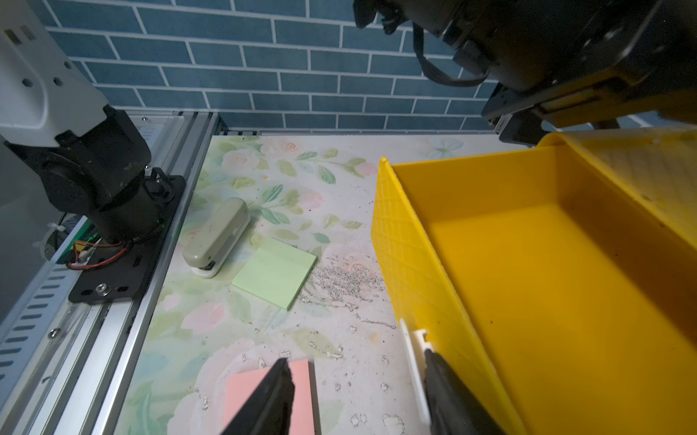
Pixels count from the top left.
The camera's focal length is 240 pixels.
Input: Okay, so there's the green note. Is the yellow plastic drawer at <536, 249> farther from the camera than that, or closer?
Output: Closer
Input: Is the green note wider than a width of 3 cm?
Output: Yes
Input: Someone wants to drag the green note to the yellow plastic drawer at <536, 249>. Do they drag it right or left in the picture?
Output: Right
